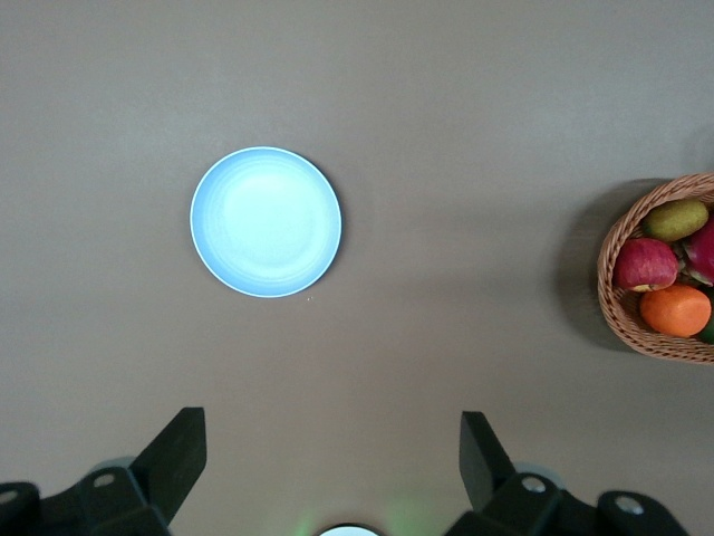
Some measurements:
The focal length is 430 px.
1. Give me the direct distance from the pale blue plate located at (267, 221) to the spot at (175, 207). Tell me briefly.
Roughly 12.7 centimetres.
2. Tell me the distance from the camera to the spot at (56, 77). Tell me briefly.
Depth: 55.0 centimetres.
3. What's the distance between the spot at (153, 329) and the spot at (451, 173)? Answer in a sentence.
My estimate is 47.8 centimetres.
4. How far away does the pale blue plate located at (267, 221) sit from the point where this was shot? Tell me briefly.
Estimated at 58.6 centimetres.
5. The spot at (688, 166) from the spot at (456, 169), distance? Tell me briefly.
approx 31.2 centimetres
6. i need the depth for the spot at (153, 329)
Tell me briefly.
About 62.8 centimetres from the camera.
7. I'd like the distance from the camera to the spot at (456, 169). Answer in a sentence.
The spot at (456, 169) sits about 57.6 centimetres away.
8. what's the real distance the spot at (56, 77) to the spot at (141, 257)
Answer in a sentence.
They're about 24.9 centimetres apart.
